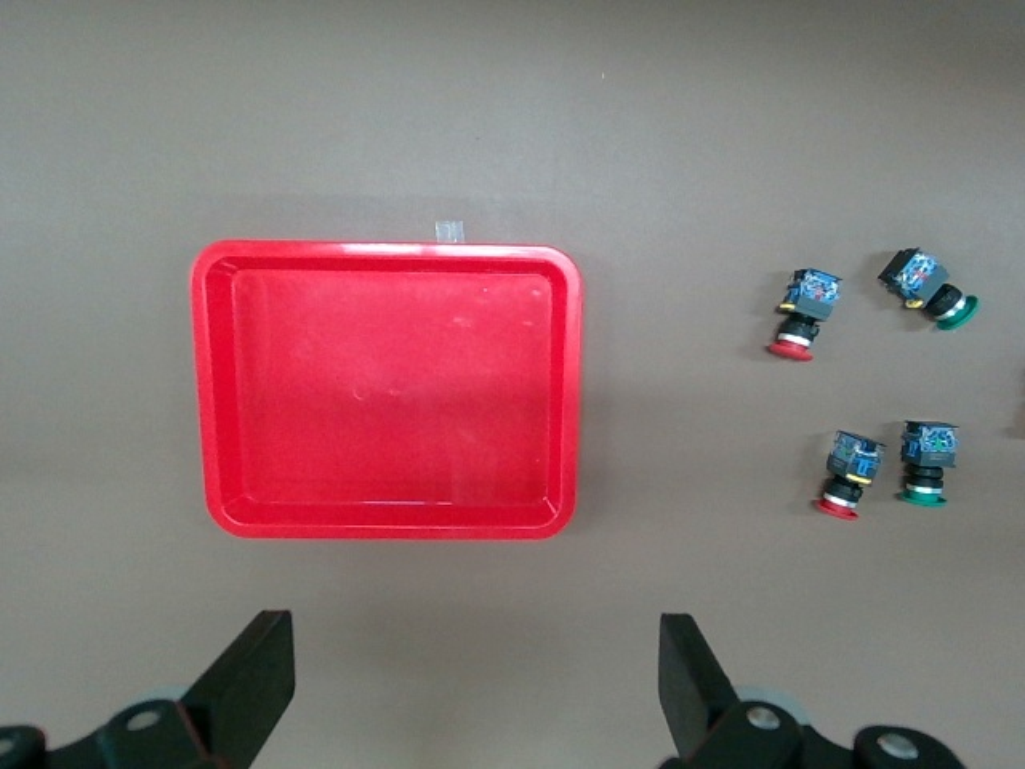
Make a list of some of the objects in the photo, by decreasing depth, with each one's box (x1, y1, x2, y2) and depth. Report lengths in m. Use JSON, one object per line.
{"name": "small blue black figurine", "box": [900, 421, 959, 506], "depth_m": 0.571}
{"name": "small blue black figurine", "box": [817, 431, 886, 521], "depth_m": 0.568}
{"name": "red plastic tray", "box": [192, 240, 583, 538], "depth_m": 0.565}
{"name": "small blue black figurine", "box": [879, 248, 980, 330], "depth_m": 0.543}
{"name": "small blue black figurine", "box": [767, 269, 841, 362], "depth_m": 0.540}

